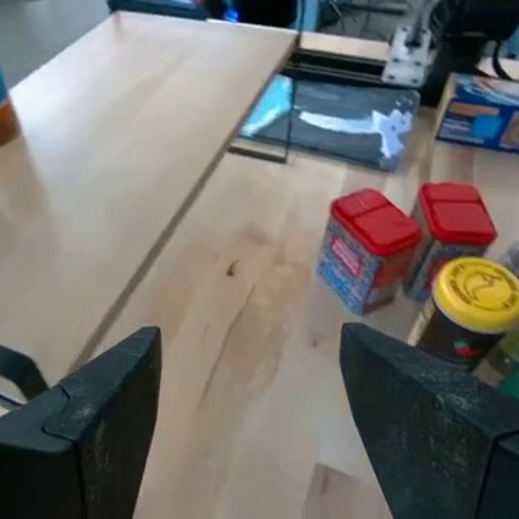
Forward gap along the approach axis between gripper tips and the yellow-lidded jar?
Answer: That'd be 5.8 in.
How far left or right should I steer the arm to line up with the yellow-lidded jar?
Answer: I'd say 5.7 in right.
